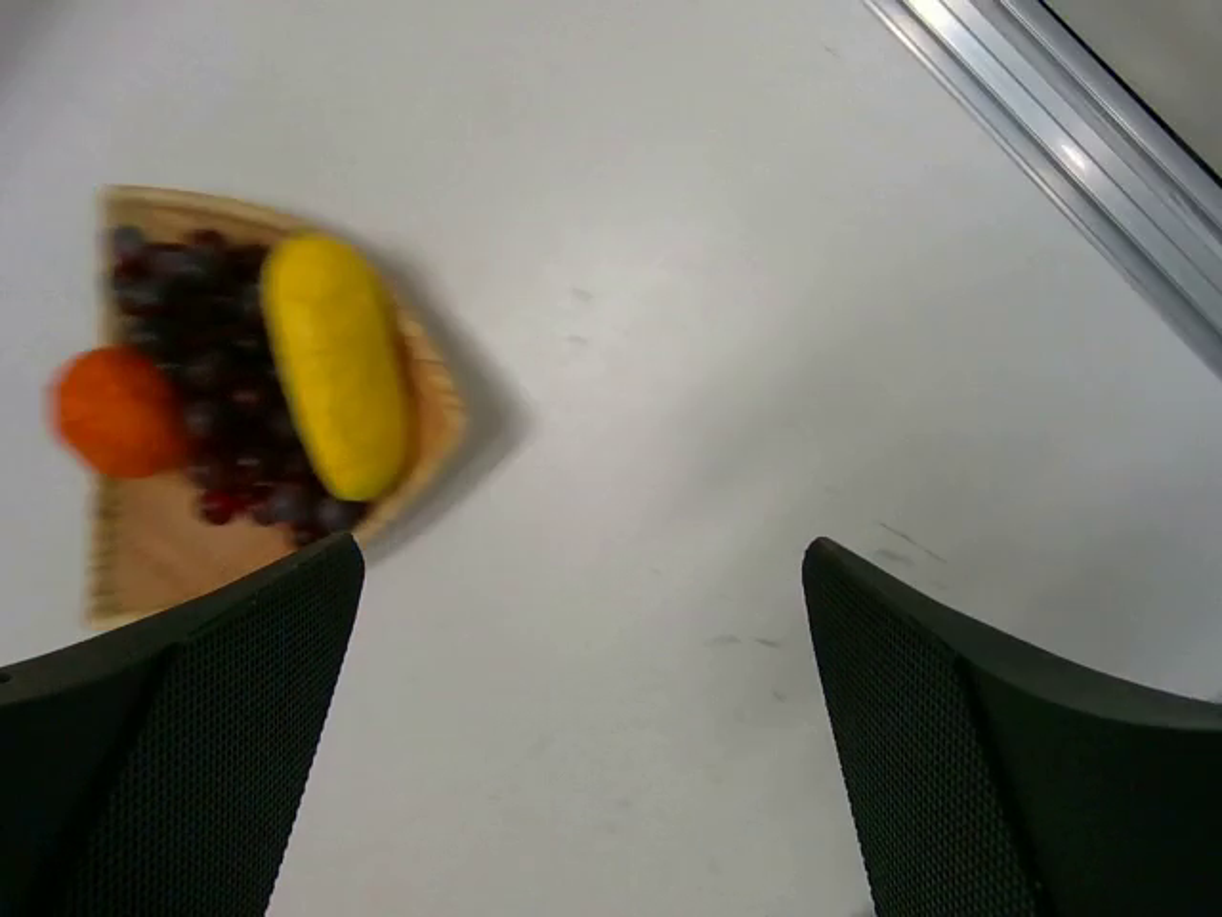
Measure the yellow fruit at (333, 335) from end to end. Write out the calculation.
True size ≈ 12.2 cm
Edge pixels: (312, 235), (368, 500)
Apparent size = √((368 - 312)² + (500 - 235)²) = 271 px
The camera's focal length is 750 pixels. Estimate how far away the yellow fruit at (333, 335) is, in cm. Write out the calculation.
Distance from the camera = focal length · true size / apparent size = 750 · 12.2 / 271 = 33.8 cm
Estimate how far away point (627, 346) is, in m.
0.349
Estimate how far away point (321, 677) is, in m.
0.131
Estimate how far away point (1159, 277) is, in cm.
29.1
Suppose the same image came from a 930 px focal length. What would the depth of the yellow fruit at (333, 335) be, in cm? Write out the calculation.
Distance from the camera = focal length · true size / apparent size = 930 · 12.2 / 271 = 41.9 cm
